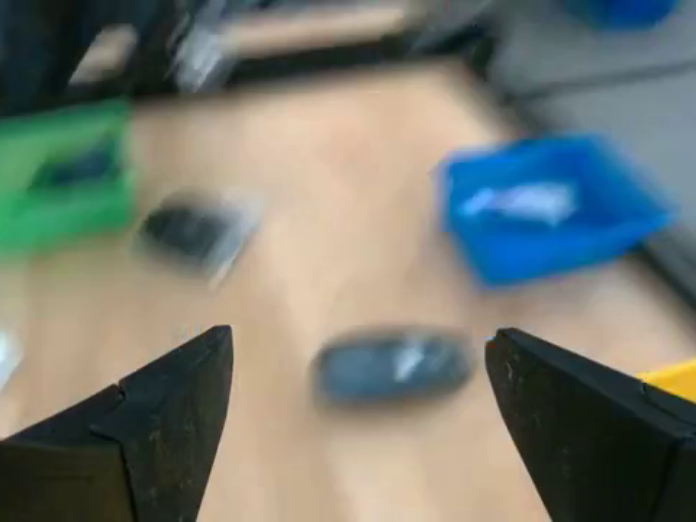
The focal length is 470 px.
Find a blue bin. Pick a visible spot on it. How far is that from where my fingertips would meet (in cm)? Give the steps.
Where the fingertips would meet: at (358, 344), depth ≈ 10.9 cm
Blue bin: at (518, 251), depth ≈ 34.3 cm
Forward = object depth - fingertip depth = 34.3 - 10.9 = 23.4 cm
Right of the fingertips ≈ 14.0 cm
Down from the fingertips ≈ -2.8 cm
Distance = sqrt(forward^2 + right^2 + down^2) = sqrt(23.4^2 + 14.0^2 + (-2.8)^2) = 27.4 cm
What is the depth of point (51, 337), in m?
0.352
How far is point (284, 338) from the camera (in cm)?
35.4
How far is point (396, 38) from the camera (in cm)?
62.8
